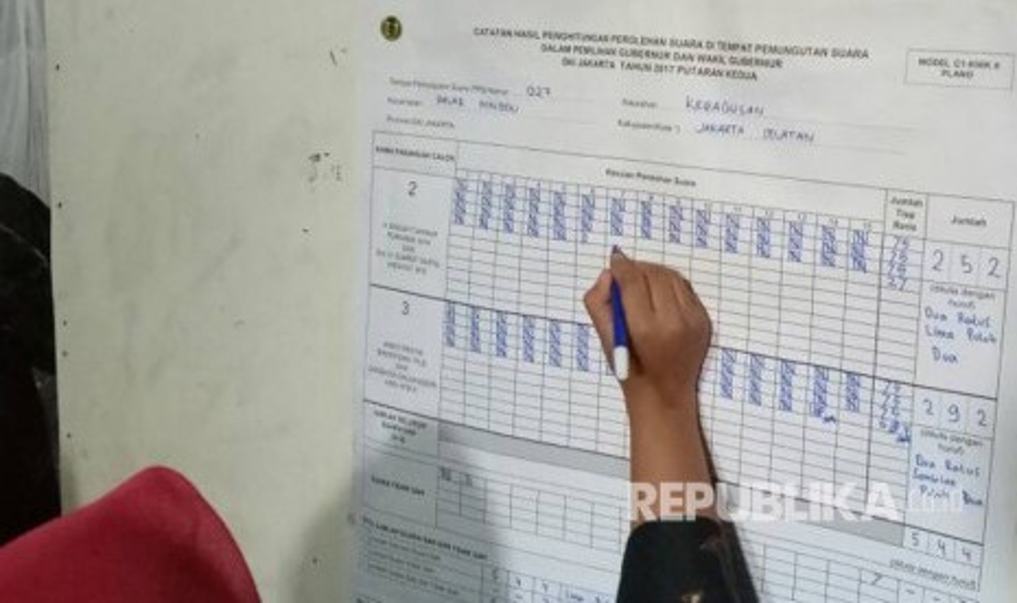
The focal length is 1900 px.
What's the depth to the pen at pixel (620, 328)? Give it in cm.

186.9 centimetres.

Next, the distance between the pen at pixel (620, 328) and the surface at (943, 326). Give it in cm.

Straight line: 31.4 centimetres.

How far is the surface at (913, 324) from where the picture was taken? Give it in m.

It's about 1.775 metres away.

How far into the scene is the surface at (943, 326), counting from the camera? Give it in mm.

About 1762 millimetres from the camera.

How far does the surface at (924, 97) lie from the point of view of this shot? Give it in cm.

It's about 173.9 centimetres away.

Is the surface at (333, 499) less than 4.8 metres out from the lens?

Yep.

